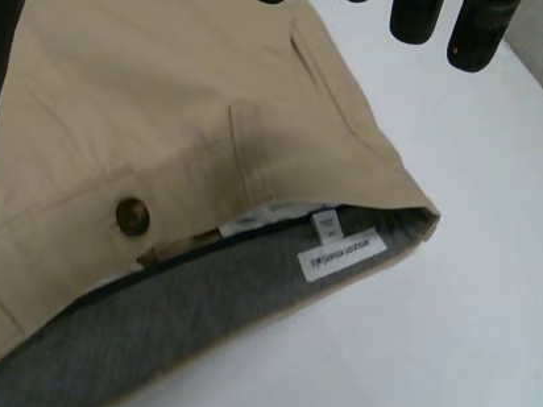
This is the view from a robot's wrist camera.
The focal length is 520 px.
Query: Do you know how wide the button at pixel (132, 216) is? No need to be exact.
Result: Approximately 16mm.
Query: Length of the straight line joining the button at pixel (132, 216) and the white label at pixel (343, 253)? No need to be exact.
Result: Approximately 136mm.
Query: Is the button at pixel (132, 216) nearer the camera than the white label at pixel (343, 253), or is it the reverse?
Result: The button.
